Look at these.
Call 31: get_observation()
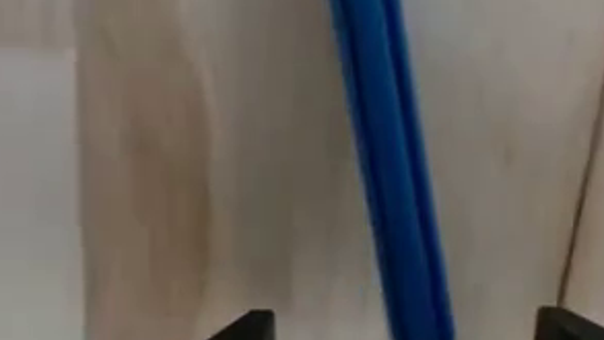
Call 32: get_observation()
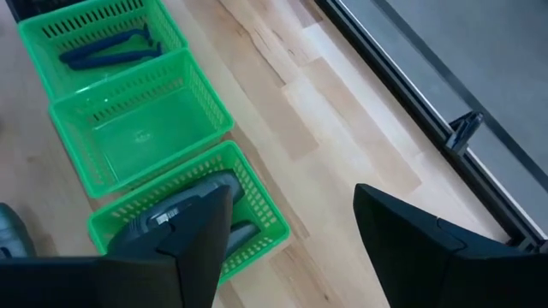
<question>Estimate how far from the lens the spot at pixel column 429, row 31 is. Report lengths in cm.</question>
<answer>I'd estimate 168.1 centimeters.</answer>
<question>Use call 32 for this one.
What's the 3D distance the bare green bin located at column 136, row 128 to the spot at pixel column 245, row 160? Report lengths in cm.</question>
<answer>Somewhere around 14.8 centimeters.</answer>
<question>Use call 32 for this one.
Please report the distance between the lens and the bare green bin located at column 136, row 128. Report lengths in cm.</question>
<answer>It's roughly 32.9 centimeters from the lens.</answer>
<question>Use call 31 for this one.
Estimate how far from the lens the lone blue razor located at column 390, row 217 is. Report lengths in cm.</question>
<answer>Approximately 9.7 centimeters.</answer>
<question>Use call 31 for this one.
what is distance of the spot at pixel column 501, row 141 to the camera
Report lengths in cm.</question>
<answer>Its depth is about 10.2 centimeters.</answer>
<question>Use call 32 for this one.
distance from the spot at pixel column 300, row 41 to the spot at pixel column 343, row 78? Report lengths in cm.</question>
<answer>About 8.4 centimeters.</answer>
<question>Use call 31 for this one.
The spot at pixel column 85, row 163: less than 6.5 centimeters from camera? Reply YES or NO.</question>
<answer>NO</answer>
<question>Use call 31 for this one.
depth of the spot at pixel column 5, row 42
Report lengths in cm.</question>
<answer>I'd say 10.7 centimeters.</answer>
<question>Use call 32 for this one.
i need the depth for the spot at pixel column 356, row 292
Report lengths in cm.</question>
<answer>About 30.3 centimeters from the camera.</answer>
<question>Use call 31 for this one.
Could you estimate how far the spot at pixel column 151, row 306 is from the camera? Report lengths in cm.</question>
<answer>The spot at pixel column 151, row 306 sits about 11.3 centimeters away.</answer>
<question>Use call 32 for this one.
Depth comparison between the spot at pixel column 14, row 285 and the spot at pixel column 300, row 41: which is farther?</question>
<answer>The spot at pixel column 300, row 41 is the more distant one.</answer>
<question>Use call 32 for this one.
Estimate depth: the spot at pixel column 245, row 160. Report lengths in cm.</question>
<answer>Estimated at 27.8 centimeters.</answer>
